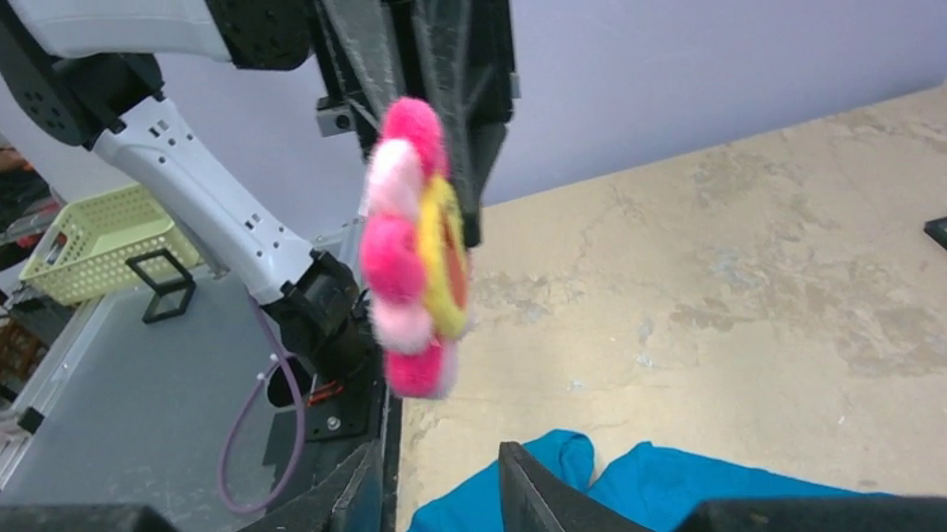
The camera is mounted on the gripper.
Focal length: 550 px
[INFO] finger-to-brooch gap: 0.063 m
